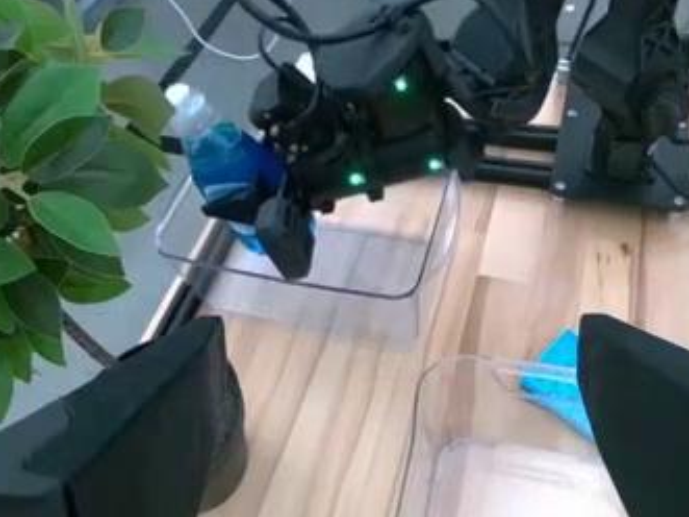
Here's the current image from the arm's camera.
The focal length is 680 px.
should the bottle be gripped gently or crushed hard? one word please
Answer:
gently
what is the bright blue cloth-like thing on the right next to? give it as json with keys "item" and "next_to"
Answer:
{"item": "bright blue cloth-like thing", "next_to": "clear plastic bin"}
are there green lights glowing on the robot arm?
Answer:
yes, there are
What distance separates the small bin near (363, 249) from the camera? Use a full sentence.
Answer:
In camera coordinates, the small bin near (363, 249) has a depth of 66.4 centimeters.
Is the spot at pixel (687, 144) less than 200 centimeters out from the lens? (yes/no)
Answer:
yes
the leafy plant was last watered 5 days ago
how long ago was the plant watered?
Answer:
5 days ago
